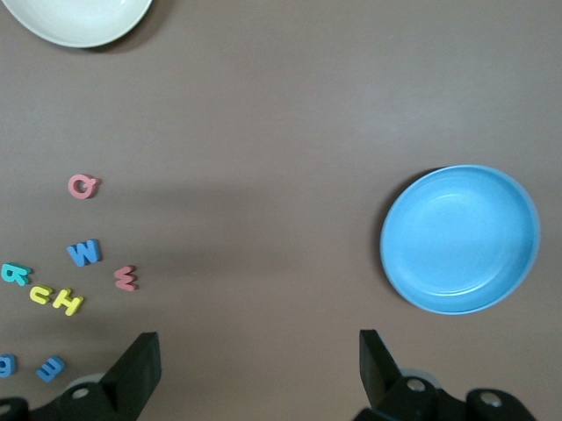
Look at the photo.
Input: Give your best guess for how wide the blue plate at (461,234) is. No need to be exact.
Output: 20 centimetres.
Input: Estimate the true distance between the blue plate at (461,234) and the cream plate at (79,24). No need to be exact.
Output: 55 centimetres.
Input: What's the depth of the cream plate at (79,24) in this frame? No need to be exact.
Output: 41 centimetres.
